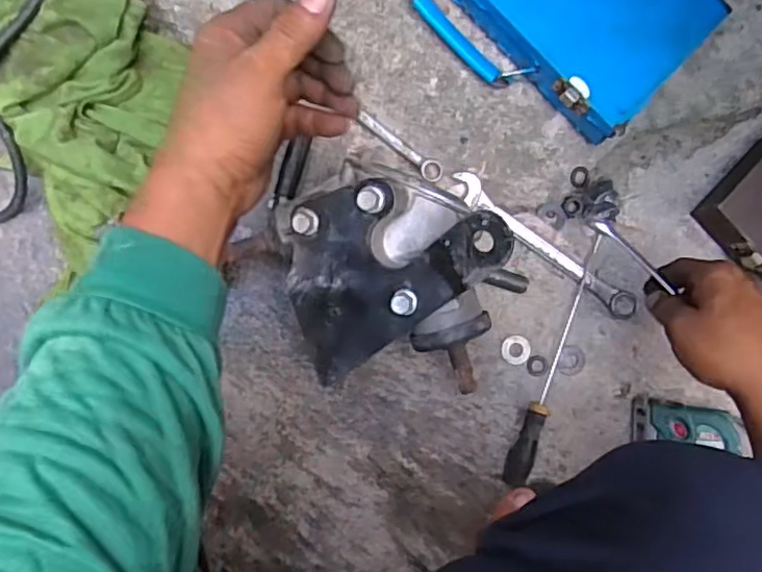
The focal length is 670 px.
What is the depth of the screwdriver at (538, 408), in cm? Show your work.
Opposite edges: (595, 236), (511, 487)
Real size parallel to the image plane ~ 23.7 cm
Size in pixels = sqrt((595 - 511)**2 + (487 - 236)**2) = 265 px
Depth = focal length * real size / size in pixels = 670 * 23.7 / 265 = 59.9 cm
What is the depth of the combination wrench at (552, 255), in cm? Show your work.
Opposite edges: (451, 175), (634, 314)
Real size parallel to the image plane ~ 20.6 cm
Size in pixels = sqrt((634 - 451)**2 + (314 - 175)**2) = 230 px
Depth = focal length * real size / size in pixels = 670 * 20.6 / 230 = 60.0 cm
